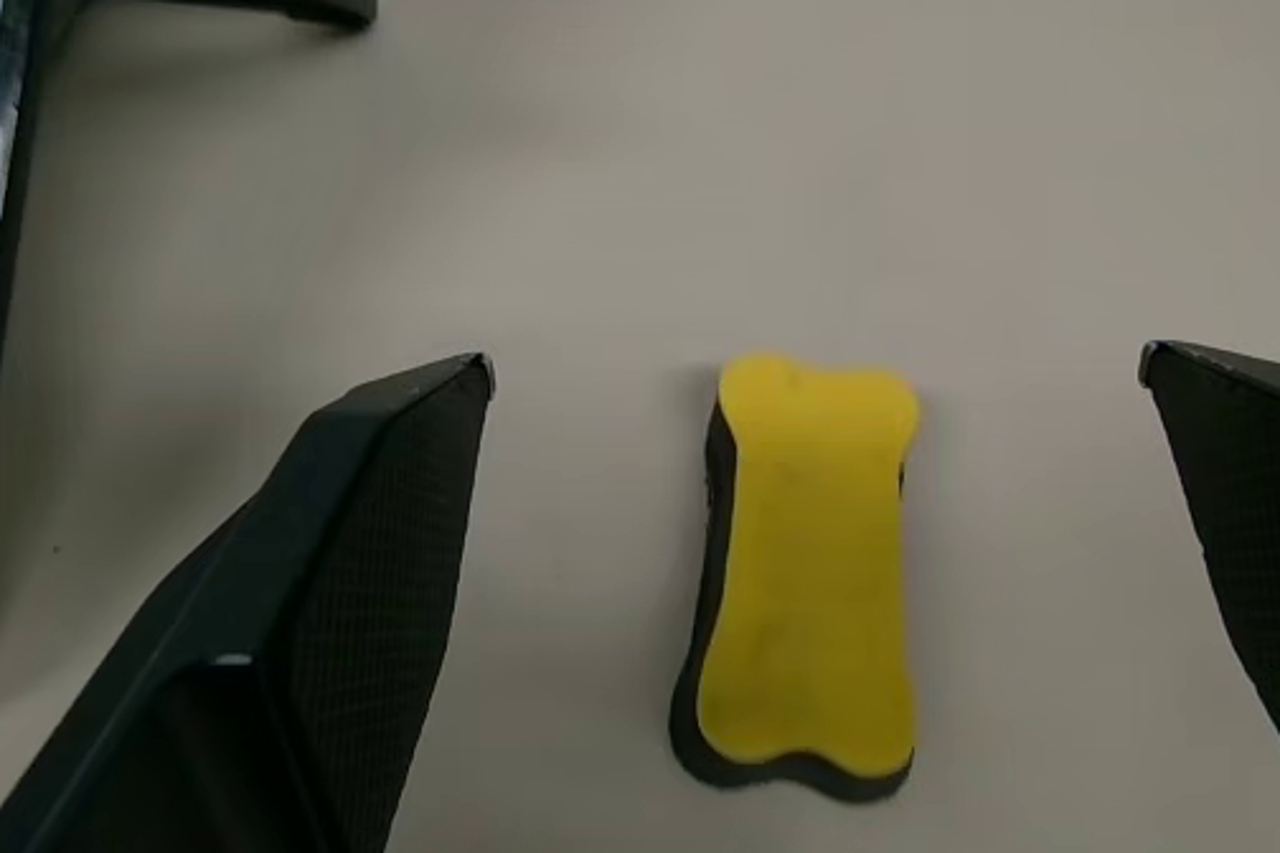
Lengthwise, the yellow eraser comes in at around 0.07 m.
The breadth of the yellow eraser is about 0.03 m.
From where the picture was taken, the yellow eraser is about 0.15 m away.
